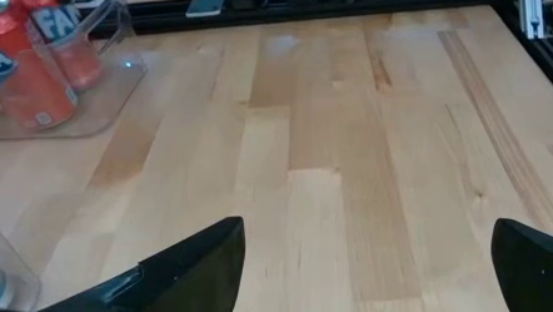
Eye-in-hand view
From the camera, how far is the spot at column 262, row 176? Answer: 37.2 centimeters
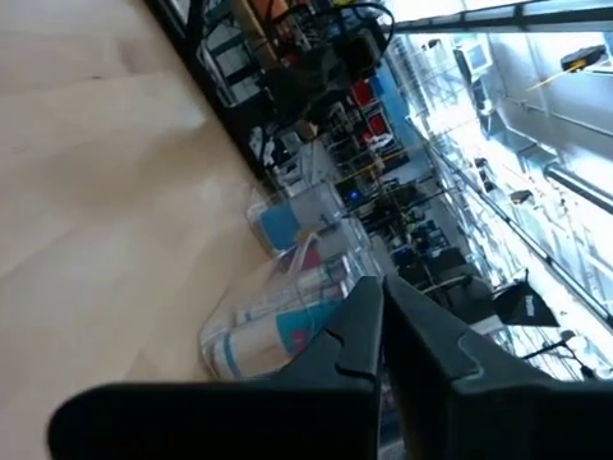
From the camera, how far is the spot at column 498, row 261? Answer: 438.2 centimeters
